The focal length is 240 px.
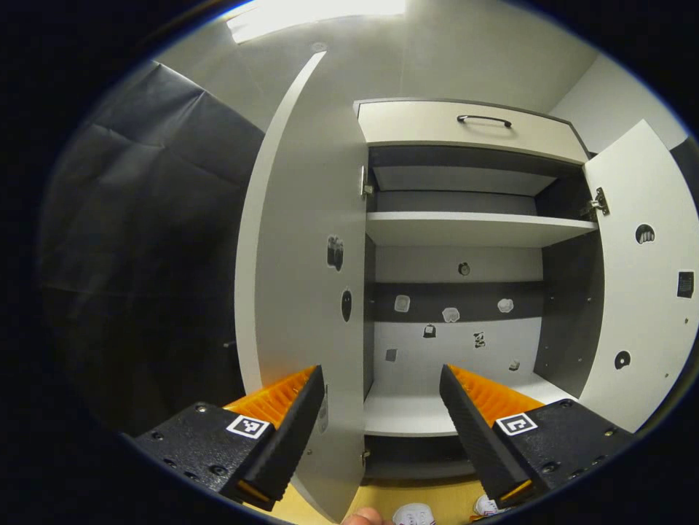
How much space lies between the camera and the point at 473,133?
306 millimetres

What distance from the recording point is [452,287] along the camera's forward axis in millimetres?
485

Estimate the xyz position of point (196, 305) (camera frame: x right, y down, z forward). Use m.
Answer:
(-0.422, 0.129, 0.528)

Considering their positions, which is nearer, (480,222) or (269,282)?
(269,282)

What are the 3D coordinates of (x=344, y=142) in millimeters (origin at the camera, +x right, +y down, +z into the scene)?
(-10, -154, 233)

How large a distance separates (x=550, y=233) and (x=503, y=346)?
0.331 metres

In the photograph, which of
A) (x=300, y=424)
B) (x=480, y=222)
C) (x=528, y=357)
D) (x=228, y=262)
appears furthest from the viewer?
(x=228, y=262)

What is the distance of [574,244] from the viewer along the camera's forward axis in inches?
11.84

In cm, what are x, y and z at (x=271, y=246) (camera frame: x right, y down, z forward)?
(-4.2, -1.0, 12.0)

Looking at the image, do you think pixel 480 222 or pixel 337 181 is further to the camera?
pixel 480 222

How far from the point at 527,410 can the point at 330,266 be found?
0.599ft

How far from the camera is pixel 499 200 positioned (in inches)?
18.69

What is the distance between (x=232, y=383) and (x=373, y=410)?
41.2 cm

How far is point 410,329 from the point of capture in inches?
20.01

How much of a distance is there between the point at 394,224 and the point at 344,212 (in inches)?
5.67

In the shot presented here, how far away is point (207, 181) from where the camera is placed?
0.585 m

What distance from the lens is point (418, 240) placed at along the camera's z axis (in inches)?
17.89

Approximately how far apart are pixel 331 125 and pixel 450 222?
228mm

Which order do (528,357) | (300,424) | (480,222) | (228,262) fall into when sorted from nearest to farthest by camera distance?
1. (300,424)
2. (480,222)
3. (528,357)
4. (228,262)

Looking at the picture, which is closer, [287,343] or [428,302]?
[287,343]

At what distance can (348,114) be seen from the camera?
244 mm

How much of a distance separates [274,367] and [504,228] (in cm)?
38.3

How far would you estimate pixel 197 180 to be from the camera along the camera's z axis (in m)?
0.559
